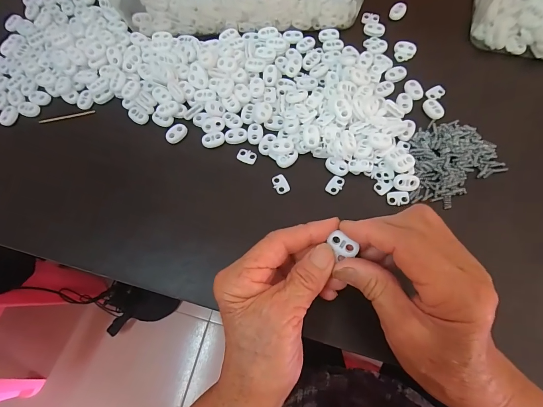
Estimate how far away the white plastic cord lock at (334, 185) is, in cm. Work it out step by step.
Endpoints: (340, 176), (330, 194)
True size ≈ 1.9 cm
Size in pixels = sqrt((340 - 330)^2 + (194 - 176)^2) = 21 px
Focal length ≈ 300 px
Depth = focal length * true size / size in pixels = 300 * 1.9 / 21 = 27.1 cm
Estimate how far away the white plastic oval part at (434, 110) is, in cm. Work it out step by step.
Endpoints: (426, 99), (440, 118)
True size ≈ 2.3 cm
Size in pixels = sqrt((440 - 426)^2 + (118 - 99)^2) = 24 px
Depth = focal length * true size / size in pixels = 300 * 2.3 / 24 = 28.8 cm
